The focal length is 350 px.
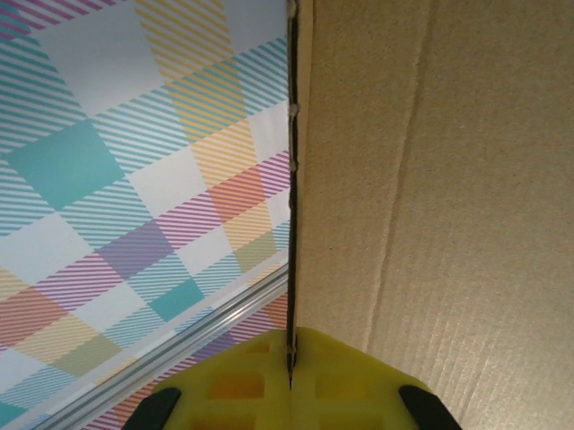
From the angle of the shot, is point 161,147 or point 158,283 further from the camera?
point 158,283

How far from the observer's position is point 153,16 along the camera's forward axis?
337mm

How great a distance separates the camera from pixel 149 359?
2.340 feet

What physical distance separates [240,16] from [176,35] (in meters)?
0.07

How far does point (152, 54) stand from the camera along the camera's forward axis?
36.0 centimetres

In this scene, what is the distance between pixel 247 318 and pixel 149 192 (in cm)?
41.0

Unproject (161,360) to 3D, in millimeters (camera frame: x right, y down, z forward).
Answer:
(-246, 294, 713)

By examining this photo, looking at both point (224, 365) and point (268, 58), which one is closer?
point (224, 365)

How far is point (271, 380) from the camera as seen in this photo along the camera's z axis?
0.221 feet

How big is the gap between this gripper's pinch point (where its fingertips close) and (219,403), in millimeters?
36

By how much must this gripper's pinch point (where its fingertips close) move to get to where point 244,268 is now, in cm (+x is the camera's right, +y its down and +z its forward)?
(-8.0, 7.1, 62.8)

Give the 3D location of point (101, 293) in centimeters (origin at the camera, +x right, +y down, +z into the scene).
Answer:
(-27.8, 11.9, 53.8)

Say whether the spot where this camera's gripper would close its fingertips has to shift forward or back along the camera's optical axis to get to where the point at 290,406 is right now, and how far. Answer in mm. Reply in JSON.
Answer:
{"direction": "back", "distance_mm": 35}

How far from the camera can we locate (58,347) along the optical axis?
1.826ft

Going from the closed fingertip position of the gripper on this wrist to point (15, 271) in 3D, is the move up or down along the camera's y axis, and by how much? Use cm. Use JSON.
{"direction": "down", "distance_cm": 3.4}

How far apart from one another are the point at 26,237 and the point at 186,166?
0.673 feet

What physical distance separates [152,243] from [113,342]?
23.8 cm

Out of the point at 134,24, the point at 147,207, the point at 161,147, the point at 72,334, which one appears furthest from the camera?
the point at 72,334

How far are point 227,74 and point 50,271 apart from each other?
1.124 feet

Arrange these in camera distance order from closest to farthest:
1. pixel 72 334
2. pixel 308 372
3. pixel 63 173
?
pixel 308 372 → pixel 63 173 → pixel 72 334

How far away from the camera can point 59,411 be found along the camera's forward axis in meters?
0.66

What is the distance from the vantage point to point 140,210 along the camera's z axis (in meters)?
0.48

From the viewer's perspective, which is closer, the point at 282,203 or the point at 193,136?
the point at 193,136

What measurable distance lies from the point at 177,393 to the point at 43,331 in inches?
22.95

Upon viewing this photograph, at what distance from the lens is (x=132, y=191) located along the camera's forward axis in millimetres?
452

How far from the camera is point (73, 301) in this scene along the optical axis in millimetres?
516

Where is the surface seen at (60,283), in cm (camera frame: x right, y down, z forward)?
(-30.6, 9.3, 48.0)
